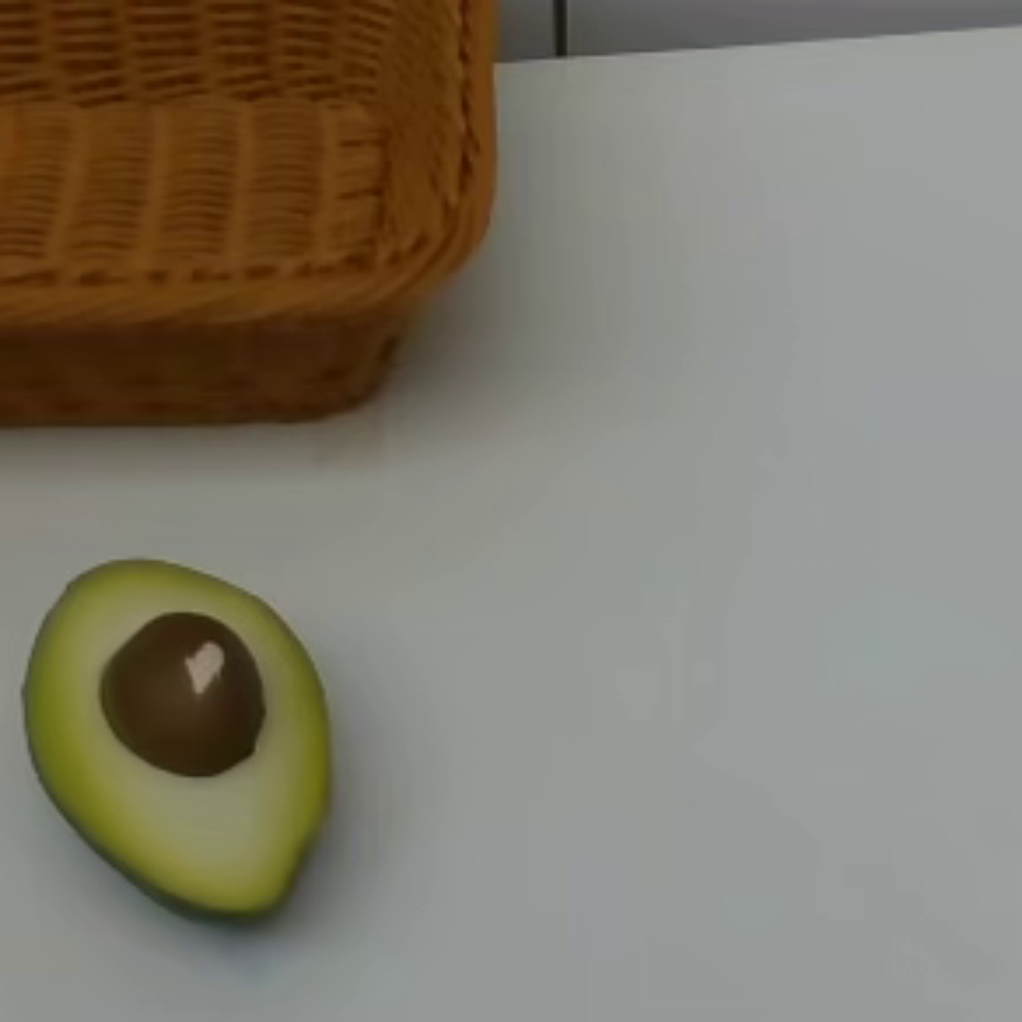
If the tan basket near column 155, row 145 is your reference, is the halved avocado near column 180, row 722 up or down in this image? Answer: down
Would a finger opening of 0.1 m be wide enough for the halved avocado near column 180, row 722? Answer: yes
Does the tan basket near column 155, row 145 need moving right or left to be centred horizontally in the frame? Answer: right
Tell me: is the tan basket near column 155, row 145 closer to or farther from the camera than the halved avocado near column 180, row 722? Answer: farther
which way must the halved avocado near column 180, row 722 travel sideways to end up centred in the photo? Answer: right
